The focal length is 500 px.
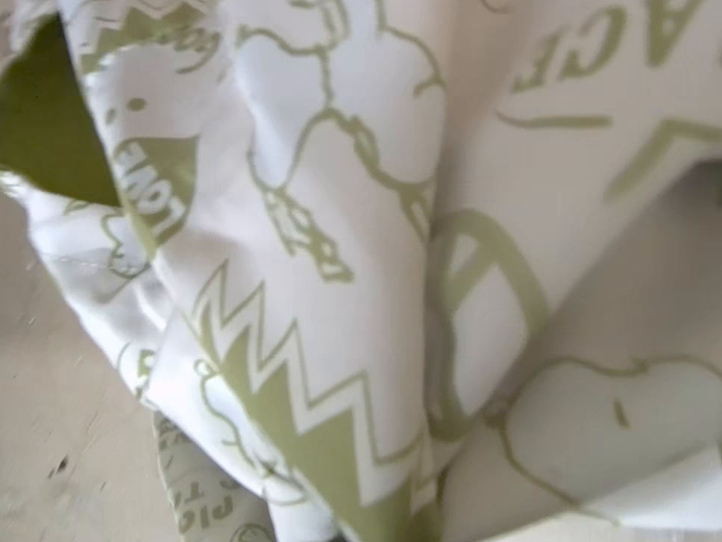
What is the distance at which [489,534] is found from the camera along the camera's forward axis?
2.73 inches

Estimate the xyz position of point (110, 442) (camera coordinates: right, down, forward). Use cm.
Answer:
(-14.6, 9.2, 32.7)

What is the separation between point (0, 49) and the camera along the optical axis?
0.372 m

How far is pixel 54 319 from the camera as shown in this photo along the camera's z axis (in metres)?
0.348

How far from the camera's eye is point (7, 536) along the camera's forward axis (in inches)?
14.61

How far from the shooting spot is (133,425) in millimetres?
317

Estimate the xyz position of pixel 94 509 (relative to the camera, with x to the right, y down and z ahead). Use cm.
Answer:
(-15.6, 12.9, 33.3)

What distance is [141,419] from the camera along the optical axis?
1.030 ft

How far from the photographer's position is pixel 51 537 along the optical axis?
0.352 m

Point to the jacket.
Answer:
[394, 150]

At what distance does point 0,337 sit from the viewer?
373 millimetres
